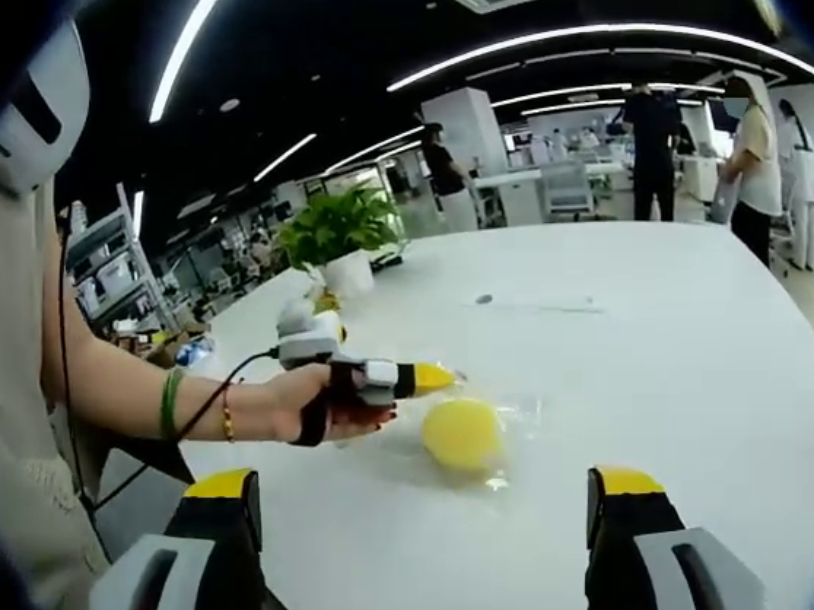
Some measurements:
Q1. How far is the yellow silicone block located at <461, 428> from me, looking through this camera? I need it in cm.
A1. around 30.2 centimeters

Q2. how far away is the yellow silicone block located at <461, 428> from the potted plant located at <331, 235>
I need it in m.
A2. around 0.635 meters

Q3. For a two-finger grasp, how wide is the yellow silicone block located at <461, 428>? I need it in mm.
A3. around 78 millimeters

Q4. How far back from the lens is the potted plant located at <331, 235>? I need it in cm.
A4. around 74.6 centimeters

